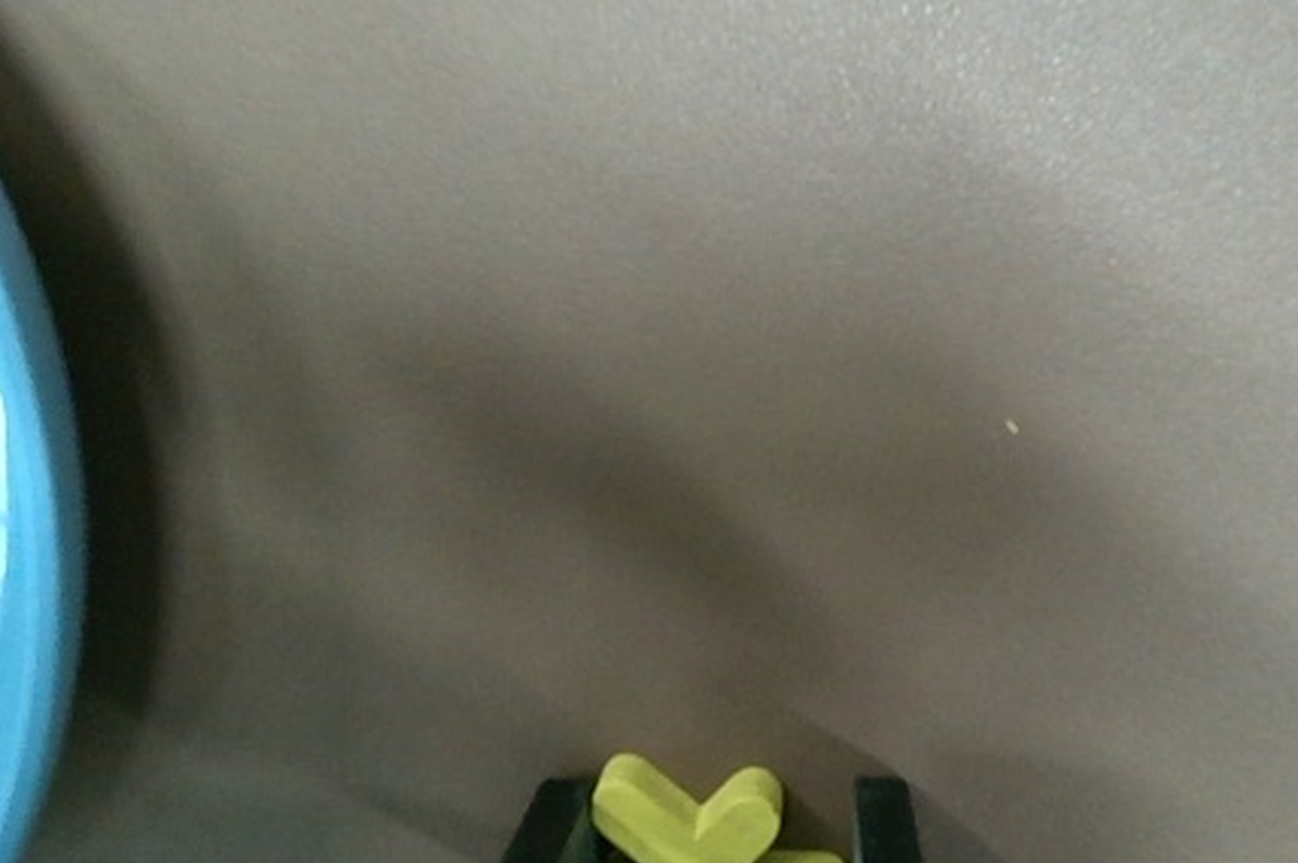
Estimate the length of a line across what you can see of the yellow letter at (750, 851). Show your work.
Real span ≈ 3.0 cm
Edges: (613, 845), (838, 855)
Span in pixels = √((838 − 613)² + (855 − 845)²) = 225 px
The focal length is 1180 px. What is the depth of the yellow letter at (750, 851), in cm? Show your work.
Distance = focal length × real span / span in pixels = 1180 × 3.0 / 225 = 15.7 cm
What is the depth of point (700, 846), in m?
0.15
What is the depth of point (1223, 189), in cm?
13.8
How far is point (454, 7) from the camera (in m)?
0.14
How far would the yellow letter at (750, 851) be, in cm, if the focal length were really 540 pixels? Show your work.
Distance = focal length × real span / span in pixels = 540 × 3.0 / 225 = 7.2 cm
